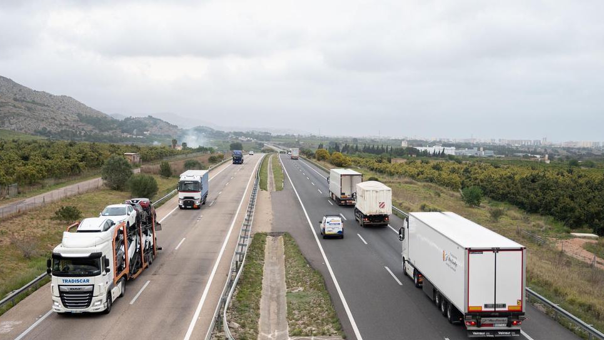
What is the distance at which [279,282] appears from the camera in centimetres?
2449

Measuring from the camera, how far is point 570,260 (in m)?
32.3

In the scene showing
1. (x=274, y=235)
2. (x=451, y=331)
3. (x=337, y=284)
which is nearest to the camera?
(x=451, y=331)

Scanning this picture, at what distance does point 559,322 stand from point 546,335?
1743mm

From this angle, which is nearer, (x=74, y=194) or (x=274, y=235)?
(x=274, y=235)

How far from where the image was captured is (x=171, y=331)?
53.8 ft

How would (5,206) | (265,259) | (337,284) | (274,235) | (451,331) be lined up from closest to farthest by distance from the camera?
1. (451,331)
2. (337,284)
3. (265,259)
4. (274,235)
5. (5,206)

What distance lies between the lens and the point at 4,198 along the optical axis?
45.7m

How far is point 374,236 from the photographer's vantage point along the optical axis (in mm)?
33771

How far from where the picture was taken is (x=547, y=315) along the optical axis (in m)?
19.0

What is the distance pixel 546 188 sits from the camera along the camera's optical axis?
63.9 meters

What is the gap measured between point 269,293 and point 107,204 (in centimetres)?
2949

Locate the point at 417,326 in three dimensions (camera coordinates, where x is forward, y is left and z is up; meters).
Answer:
(17.46, -4.09, -5.53)

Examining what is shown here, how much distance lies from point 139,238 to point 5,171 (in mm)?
38100

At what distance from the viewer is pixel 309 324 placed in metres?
17.8

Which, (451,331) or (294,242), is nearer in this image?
(451,331)

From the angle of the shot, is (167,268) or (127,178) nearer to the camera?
(167,268)

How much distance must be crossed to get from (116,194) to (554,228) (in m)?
45.7

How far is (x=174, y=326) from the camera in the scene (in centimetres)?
1688

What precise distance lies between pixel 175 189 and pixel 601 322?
45.5 metres

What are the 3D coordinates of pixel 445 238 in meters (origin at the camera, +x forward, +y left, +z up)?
(17.63, -5.07, -2.42)

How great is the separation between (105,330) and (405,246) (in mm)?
13926

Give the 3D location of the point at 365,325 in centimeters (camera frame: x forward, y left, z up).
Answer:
(1746, -224, -552)
